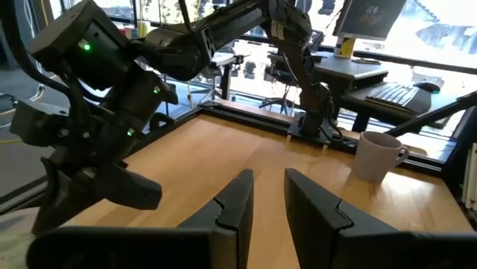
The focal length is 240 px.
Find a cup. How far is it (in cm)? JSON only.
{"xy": [380, 148], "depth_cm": 52.9}
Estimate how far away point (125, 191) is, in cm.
22.3
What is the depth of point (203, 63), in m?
0.32
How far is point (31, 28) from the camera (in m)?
3.50
